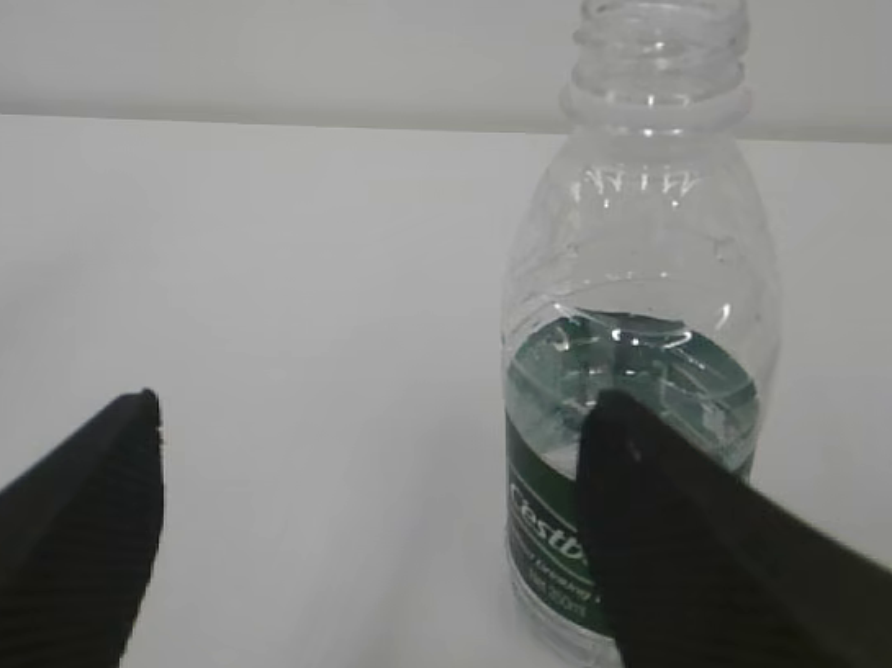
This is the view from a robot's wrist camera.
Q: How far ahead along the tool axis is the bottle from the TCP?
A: roughly 4.3 cm
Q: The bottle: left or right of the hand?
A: right
